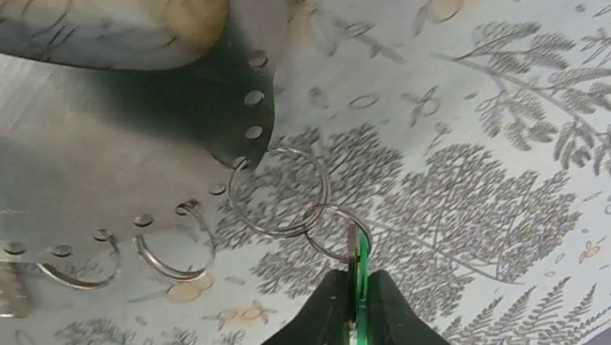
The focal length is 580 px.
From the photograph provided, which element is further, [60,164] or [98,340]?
[98,340]

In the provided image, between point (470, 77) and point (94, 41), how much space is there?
90 millimetres

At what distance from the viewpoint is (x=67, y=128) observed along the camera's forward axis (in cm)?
12.4

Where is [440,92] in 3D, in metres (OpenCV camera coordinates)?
(0.036, -0.021, 0.151)

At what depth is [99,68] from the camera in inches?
4.61

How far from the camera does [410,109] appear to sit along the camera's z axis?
0.499 ft

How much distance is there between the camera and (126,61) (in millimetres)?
120

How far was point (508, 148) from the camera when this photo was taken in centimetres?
17.7

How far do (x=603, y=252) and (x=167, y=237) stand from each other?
0.658 feet

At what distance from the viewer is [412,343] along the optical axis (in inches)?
3.59

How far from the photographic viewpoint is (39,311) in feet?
0.549

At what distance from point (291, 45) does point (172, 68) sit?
0.083 feet

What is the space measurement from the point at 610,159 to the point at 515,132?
5.3 cm

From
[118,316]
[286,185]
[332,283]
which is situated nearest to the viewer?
[332,283]

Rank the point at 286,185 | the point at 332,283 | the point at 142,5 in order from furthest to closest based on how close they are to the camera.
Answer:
the point at 286,185 > the point at 332,283 > the point at 142,5

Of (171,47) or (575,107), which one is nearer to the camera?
(171,47)

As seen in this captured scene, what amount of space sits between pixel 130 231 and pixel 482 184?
10.9 centimetres

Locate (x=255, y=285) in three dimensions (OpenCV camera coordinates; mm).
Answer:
(-16, 37, 190)

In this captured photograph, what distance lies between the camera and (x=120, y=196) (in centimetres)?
14.1

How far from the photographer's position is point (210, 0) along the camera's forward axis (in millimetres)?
115

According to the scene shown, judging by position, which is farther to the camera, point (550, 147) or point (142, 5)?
point (550, 147)

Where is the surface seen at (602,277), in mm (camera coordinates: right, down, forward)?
(151, 53, 277)

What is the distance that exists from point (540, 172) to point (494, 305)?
0.094 m
